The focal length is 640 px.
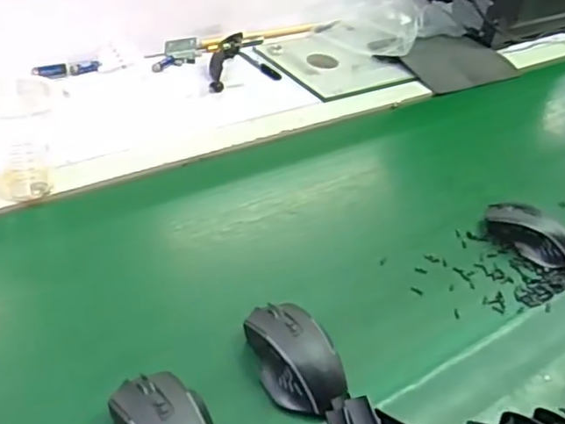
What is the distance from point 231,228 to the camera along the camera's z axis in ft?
2.49

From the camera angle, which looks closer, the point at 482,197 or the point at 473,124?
the point at 482,197

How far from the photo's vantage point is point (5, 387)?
78.6 cm

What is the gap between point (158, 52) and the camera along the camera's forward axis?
41.40 inches

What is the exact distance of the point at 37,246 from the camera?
794mm

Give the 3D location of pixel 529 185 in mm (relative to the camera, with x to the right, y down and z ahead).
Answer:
(349, -39, 918)

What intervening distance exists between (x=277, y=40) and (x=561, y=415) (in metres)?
0.80

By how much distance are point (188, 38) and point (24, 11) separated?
11.36 inches

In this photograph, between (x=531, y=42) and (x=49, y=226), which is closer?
(x=49, y=226)

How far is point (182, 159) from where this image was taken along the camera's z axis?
0.83 metres

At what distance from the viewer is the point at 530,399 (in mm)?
602

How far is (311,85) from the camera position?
3.404ft

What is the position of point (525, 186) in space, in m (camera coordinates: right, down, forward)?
(0.343, -0.038, 0.915)

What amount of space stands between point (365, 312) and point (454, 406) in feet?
0.46

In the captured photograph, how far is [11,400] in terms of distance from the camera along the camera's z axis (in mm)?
789

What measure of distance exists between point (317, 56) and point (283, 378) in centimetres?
69.1

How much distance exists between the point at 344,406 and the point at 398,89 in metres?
0.68

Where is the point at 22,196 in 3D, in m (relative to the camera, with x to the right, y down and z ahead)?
(-0.297, -0.019, 0.731)

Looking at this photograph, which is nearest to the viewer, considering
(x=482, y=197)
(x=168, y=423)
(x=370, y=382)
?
(x=168, y=423)

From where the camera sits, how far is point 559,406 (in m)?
0.60

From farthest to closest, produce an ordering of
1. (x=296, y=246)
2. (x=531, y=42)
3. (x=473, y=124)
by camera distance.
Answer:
(x=531, y=42) > (x=473, y=124) > (x=296, y=246)

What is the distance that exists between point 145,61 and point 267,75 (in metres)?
0.20

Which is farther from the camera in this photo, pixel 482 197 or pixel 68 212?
pixel 482 197
